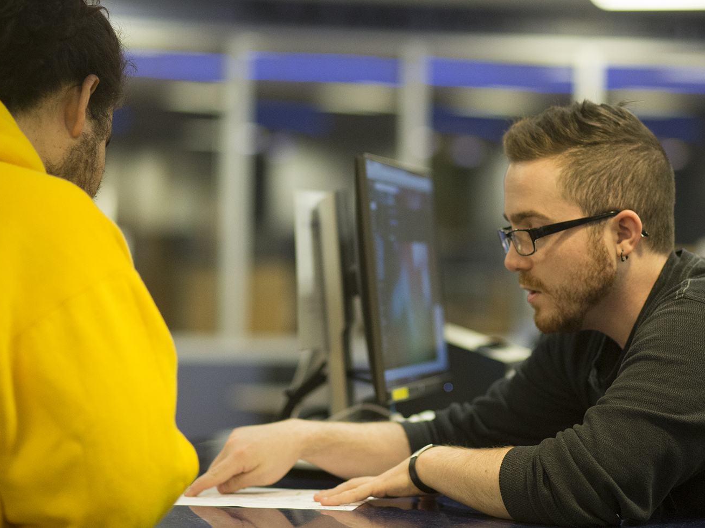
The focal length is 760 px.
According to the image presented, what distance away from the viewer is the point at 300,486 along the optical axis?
1.37 m

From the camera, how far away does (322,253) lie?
5.43 feet

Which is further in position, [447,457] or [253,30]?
[253,30]

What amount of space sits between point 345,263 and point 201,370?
3529 mm

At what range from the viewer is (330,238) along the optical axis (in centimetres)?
163

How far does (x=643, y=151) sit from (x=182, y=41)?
4311 millimetres

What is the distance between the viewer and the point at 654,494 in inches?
39.8

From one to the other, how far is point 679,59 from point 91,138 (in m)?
5.01

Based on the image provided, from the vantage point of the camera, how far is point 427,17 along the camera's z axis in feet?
16.5

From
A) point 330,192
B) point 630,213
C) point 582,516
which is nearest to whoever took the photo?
point 582,516

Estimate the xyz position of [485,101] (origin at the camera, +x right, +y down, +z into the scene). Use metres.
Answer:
(0.94, -1.15, 5.34)

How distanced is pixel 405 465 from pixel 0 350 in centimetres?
70

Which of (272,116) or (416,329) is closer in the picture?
(416,329)

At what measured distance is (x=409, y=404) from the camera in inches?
80.5

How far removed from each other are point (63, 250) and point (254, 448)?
2.23ft

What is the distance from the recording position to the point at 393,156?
526 centimetres

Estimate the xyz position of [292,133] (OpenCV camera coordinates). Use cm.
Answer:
(-42, -91, 530)

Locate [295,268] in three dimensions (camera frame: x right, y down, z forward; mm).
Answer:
(-125, 11, 1670)

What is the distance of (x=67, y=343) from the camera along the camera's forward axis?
0.69m

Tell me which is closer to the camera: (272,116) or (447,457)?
(447,457)

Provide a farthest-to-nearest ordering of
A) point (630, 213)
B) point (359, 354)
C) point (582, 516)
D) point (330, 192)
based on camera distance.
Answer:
point (359, 354)
point (330, 192)
point (630, 213)
point (582, 516)

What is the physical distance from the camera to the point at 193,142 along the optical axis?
528cm

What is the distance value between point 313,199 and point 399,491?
0.75 metres
